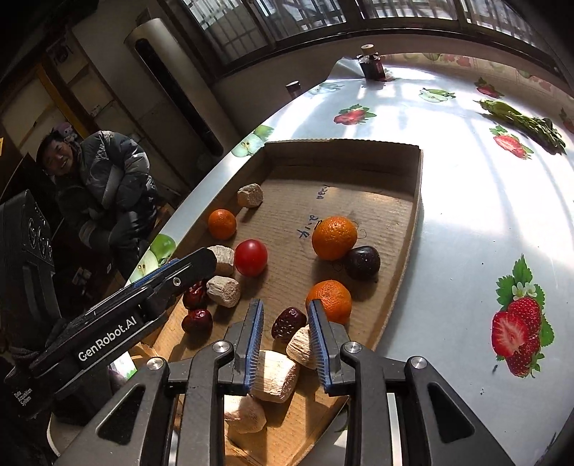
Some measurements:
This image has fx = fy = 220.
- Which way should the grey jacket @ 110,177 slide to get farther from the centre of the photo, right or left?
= left
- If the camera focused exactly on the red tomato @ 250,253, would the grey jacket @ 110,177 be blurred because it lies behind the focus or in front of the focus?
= behind the focus
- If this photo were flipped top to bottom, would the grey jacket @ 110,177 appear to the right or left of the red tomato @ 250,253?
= left
